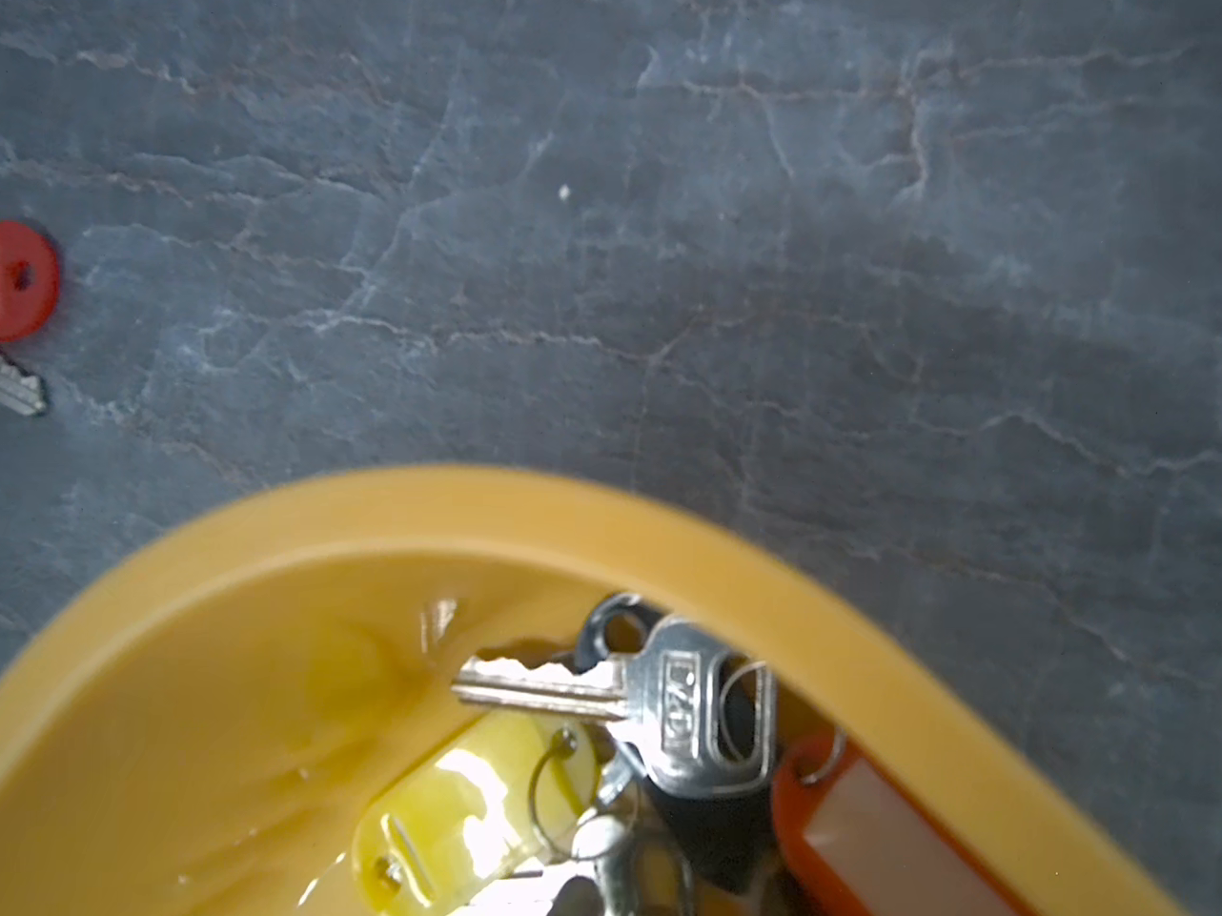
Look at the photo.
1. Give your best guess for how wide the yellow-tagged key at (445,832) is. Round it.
2 cm
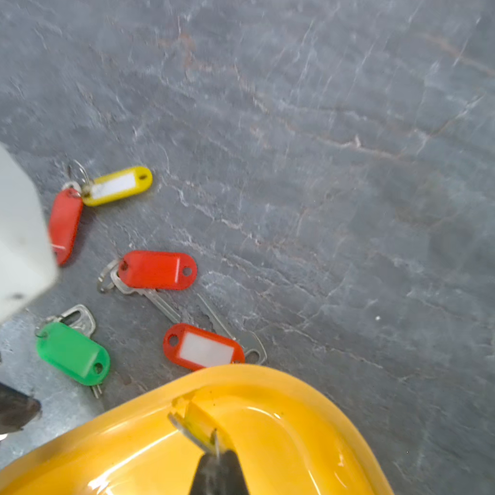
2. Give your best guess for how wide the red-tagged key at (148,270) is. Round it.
2 cm
